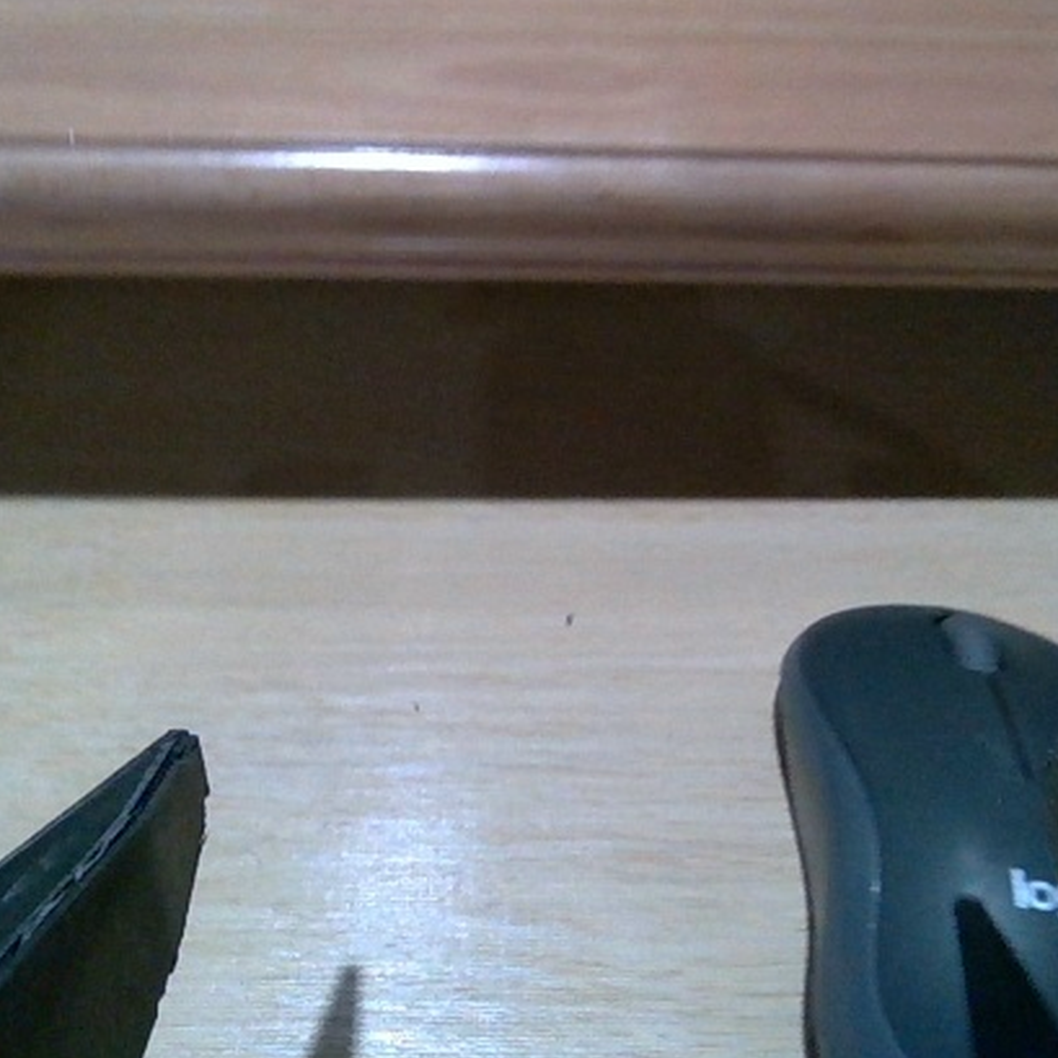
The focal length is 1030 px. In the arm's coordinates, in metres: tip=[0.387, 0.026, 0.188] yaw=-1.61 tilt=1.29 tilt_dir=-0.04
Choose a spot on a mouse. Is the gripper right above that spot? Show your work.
Mouse: pixel (963, 1020)
Where the gripper would land: (558, 1049)
Offset right in the picture ≈ 0.050 m
Offset up in the picture ≈ -0.006 m, after correcting for the viewing angle (in raw pixels, the point is above the landing spot)
Picture right, in the arm's axes = (cos(yaw), sin(yaw)) = (cos(-1.61), sin(-1.61)) = (-0.039, -0.999)
Picture up, in the arm's axes = (-sin(yaw), cos(yaw)) = (0.999, -0.039)
Move = offset right × picture right + offset up × picture up = 0.050 × (-0.039, -0.999) + (-0.006) × (0.999, -0.039) = (-0.008, -0.050) m
Goal = tip + move = (0.387, 0.026) + (-0.008, -0.050) = (0.379, -0.024) m
Distance to move = √((-0.008)² + (-0.050)²) = 0.051 m
Lined up (within 0.02 m)? 0.051 ≥ 0.02, so no
